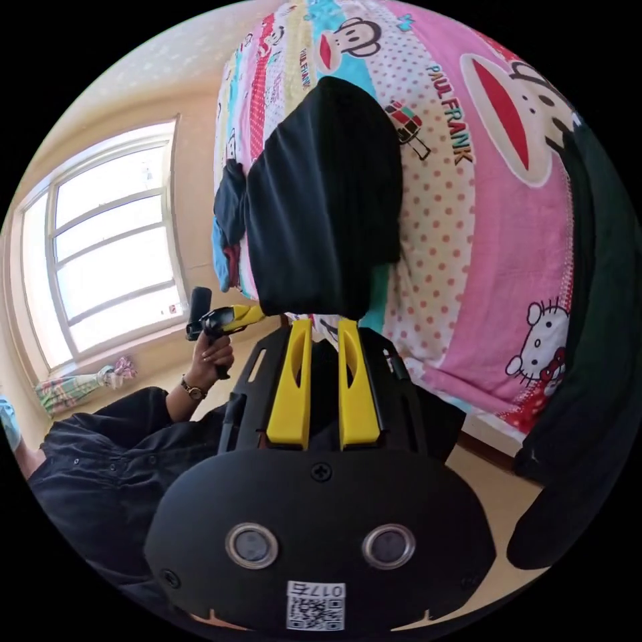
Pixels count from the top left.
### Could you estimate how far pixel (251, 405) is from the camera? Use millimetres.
69mm

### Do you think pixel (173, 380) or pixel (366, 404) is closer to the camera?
pixel (366, 404)

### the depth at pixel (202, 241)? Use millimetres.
1236mm

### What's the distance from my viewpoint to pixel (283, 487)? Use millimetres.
40mm

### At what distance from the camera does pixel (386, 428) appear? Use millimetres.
61mm

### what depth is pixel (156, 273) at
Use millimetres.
1277mm

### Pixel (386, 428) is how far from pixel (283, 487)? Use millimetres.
41mm

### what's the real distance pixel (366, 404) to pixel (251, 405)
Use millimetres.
47mm

